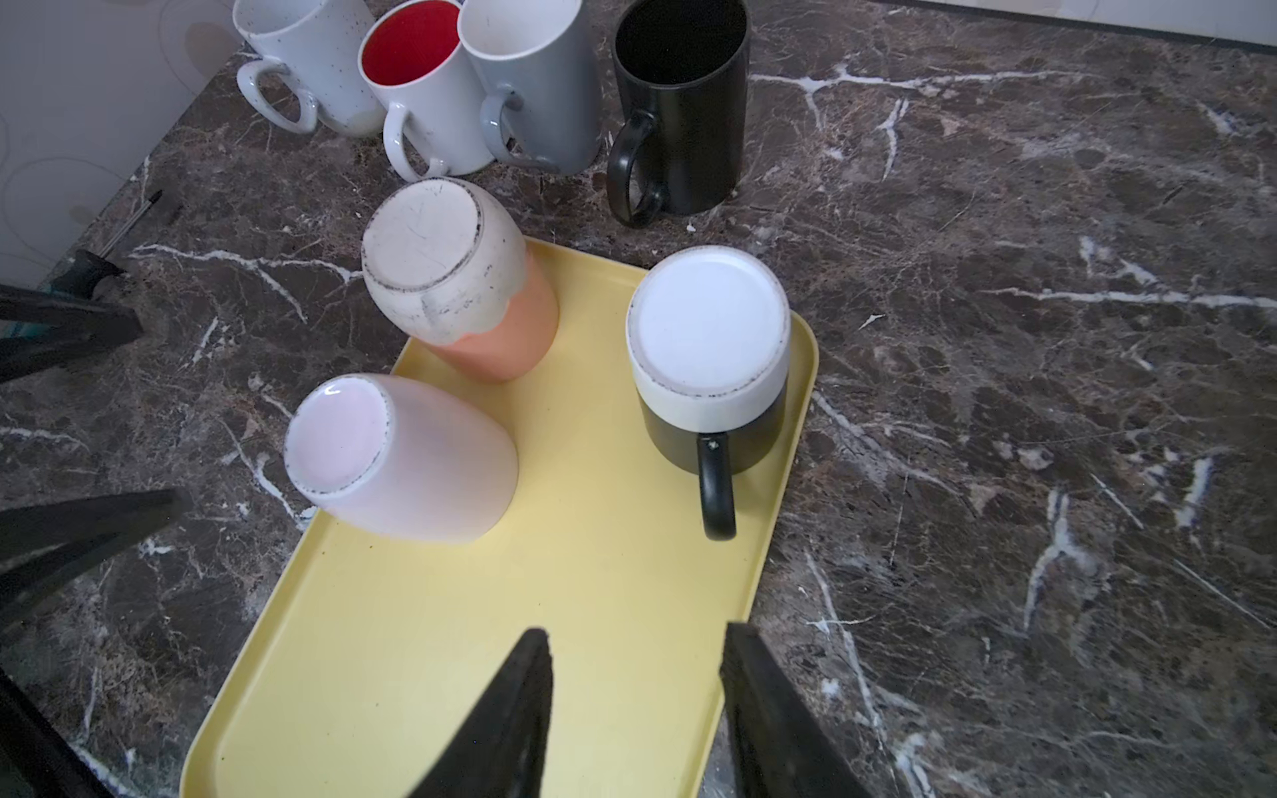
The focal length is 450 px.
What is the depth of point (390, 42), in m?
0.335
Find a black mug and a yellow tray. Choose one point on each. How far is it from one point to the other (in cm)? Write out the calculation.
Black mug: pixel (680, 42), depth ≈ 28.5 cm
Yellow tray: pixel (388, 630), depth ≈ 26.9 cm
Offset across the image ≈ 38.7 cm
Depth offset = 28.5 - 26.9 = 1.6 cm
Total distance = √(offset across the image² + depth offset²) = √(38.7² + 1.6²) = 38.7 cm
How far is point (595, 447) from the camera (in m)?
0.284
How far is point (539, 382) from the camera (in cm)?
30.5
